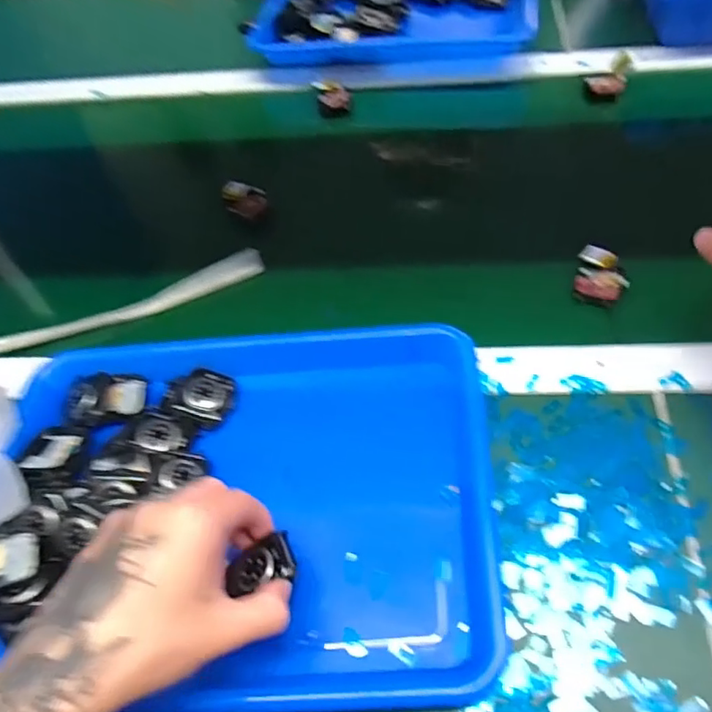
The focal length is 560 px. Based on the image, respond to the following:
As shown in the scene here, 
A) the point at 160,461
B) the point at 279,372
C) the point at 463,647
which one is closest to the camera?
the point at 463,647

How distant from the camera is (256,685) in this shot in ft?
0.985

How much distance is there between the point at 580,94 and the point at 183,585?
0.638 m

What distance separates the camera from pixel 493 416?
394 mm

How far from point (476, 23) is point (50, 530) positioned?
71.4 cm

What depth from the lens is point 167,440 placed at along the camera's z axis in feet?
1.324

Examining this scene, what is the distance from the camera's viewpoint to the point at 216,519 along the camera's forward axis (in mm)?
283

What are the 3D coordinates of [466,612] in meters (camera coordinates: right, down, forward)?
(0.065, 0.153, 0.314)

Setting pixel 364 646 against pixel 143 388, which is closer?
pixel 364 646

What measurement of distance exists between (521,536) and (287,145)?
3.208 feet

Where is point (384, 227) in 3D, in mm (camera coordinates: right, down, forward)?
(62, -251, 1162)

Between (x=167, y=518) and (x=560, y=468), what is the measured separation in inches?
9.67

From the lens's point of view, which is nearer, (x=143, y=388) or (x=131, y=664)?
(x=131, y=664)

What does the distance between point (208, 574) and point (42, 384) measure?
0.244 meters

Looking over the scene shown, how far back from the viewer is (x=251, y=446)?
417 mm

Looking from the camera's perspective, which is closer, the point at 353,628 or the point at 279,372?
the point at 353,628

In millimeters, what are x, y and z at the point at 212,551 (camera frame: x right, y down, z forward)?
(-69, 97, 275)

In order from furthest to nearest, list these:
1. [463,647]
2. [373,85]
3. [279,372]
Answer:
[373,85] > [279,372] > [463,647]

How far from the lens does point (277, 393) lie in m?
0.434

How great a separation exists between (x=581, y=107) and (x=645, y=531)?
50.7 centimetres

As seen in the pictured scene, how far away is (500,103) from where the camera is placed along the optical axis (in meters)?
0.666

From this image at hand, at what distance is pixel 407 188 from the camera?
1.113 metres

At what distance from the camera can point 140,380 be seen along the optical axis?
0.447m
